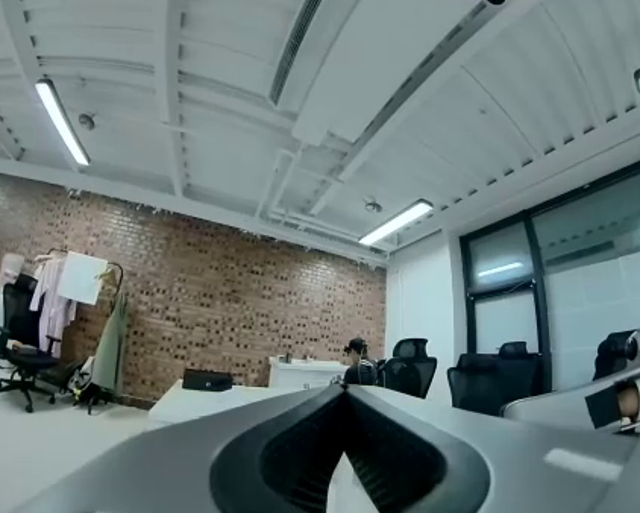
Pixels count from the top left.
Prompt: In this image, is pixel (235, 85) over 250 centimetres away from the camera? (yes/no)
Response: no

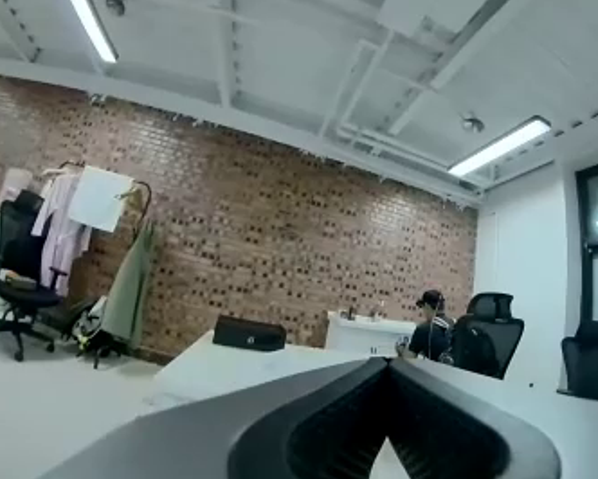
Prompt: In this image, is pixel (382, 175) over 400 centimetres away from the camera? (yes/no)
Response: no

